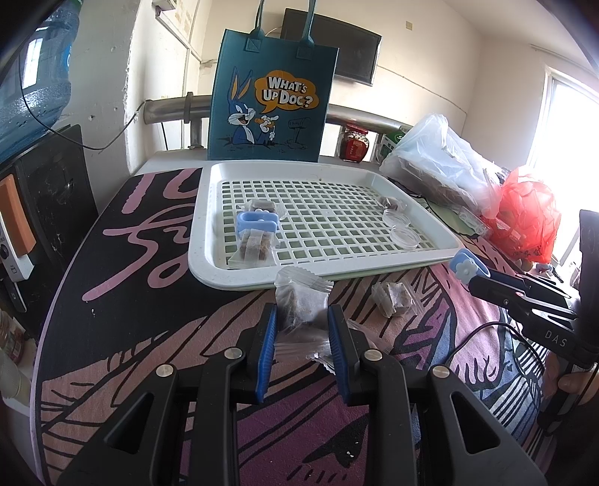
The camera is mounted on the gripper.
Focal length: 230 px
What's the camera depth reading for point (453, 362)? Looks like 154 millimeters.
Compared with point (174, 384), is point (175, 148) farther from the camera? Yes.
between point (240, 233) and point (381, 110) which is further from camera Point (381, 110) is deeper.
Measure the straight-line distance from point (425, 188) to point (240, 233). Roughly 436 millimeters.
